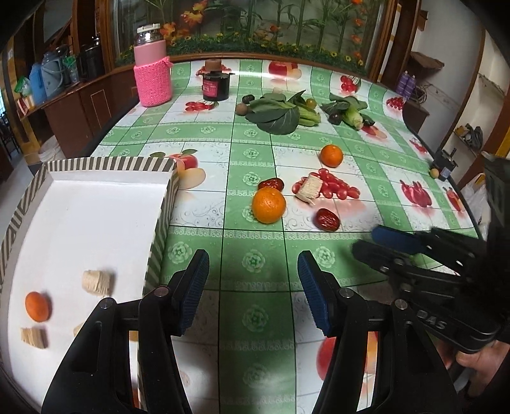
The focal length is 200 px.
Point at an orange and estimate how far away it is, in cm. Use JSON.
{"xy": [268, 203], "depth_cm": 17.5}
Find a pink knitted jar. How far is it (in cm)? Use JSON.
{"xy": [153, 79], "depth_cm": 29.4}
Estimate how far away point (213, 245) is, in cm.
17.5
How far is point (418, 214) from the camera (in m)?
0.228
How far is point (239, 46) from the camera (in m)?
0.891
